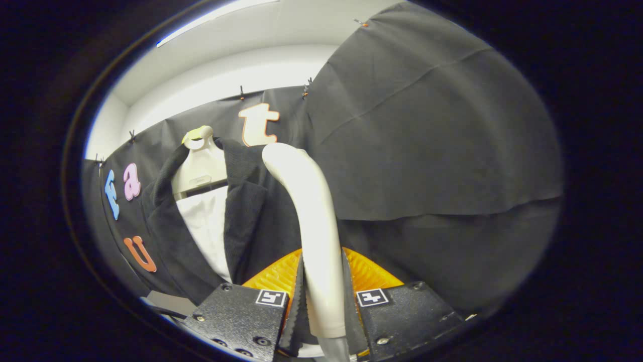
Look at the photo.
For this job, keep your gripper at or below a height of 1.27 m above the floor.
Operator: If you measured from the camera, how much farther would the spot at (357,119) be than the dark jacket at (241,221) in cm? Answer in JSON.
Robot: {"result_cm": 24.8}
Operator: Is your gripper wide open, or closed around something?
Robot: Closed around something
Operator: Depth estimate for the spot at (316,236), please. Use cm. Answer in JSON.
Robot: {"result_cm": 10.9}
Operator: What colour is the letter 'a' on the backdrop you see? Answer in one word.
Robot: Pink
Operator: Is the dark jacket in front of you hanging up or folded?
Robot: Hanging up
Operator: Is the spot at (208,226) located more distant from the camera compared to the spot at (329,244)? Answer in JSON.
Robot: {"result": true}
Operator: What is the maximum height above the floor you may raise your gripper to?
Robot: 1.27 m
